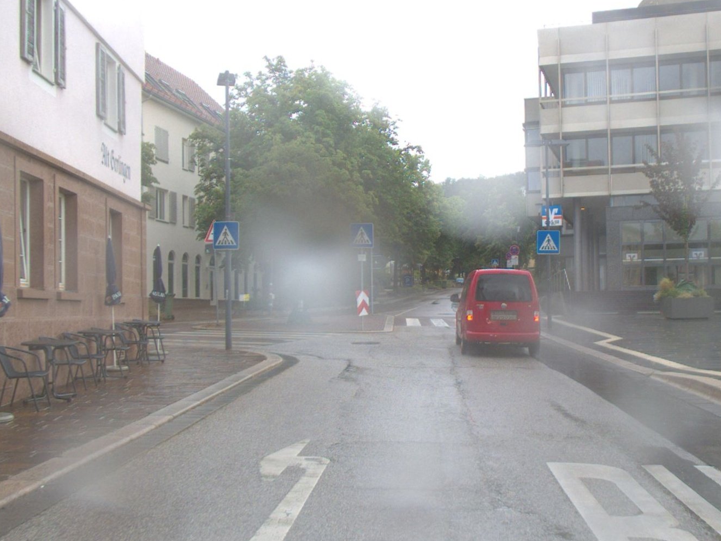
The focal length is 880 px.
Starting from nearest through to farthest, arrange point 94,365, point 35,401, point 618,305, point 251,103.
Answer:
point 35,401, point 94,365, point 618,305, point 251,103

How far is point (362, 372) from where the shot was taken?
49.4 ft

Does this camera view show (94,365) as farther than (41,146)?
Yes

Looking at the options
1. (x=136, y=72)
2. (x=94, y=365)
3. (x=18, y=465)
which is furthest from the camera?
(x=136, y=72)

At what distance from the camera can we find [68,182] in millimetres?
13603

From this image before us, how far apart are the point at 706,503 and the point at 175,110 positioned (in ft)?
149

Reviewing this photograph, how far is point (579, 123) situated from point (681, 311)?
18.1 m

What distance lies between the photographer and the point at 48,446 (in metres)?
8.25

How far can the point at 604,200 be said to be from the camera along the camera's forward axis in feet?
161

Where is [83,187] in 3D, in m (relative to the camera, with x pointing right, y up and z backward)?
(-4.38, 1.25, -14.37)

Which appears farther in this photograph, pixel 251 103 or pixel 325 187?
pixel 251 103

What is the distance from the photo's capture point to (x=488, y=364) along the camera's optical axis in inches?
669

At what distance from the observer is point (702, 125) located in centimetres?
4488

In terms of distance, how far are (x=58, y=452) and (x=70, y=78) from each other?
7908 mm

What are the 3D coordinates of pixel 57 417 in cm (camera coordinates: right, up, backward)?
(-344, -160, -1030)

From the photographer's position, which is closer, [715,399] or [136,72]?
[715,399]

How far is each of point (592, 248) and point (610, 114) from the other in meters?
12.1

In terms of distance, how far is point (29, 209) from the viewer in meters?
12.6

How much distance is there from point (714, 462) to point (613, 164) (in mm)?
40183

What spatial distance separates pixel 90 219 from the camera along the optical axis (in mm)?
14742

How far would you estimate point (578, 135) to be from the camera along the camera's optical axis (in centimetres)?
4755

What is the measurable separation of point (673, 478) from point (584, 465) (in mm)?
769

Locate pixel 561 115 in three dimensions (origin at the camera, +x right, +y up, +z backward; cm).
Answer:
(1070, 783, -4634)
